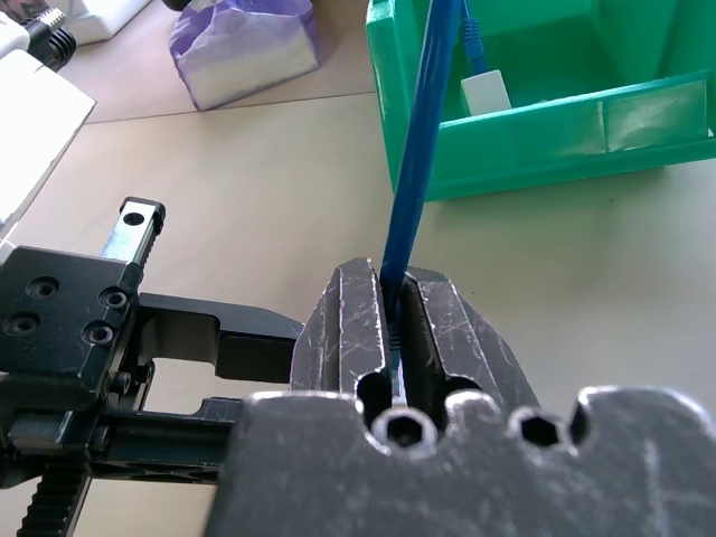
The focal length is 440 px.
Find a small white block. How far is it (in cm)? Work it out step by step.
Position in the image: (483, 90)
Opposite edges: (466, 100), (505, 88)
Span in pixels = √((505 - 466)² + (100 - 88)²) = 41 px
Real span ≈ 1.7 cm
Distance from the camera = focal length · real span / span in pixels = 440 · 1.7 / 41 = 18.2 cm
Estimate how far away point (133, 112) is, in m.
0.372
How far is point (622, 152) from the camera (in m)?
0.157
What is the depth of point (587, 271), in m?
0.158
